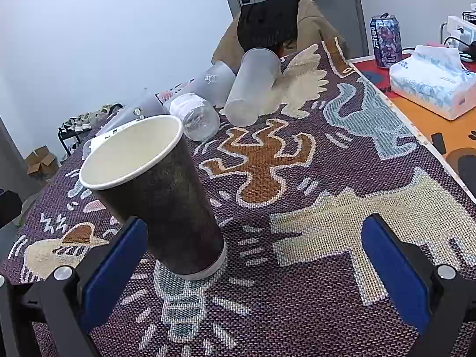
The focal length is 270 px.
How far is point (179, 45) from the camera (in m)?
1.805
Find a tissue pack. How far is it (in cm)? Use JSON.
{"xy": [433, 78], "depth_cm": 33.1}
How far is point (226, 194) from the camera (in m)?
0.326
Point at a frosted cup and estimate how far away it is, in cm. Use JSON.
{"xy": [259, 70], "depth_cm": 51.9}
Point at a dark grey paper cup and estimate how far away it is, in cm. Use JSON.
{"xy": [141, 174], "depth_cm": 15.2}
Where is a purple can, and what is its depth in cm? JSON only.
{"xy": [384, 26], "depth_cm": 47.7}
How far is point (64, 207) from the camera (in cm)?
39.4
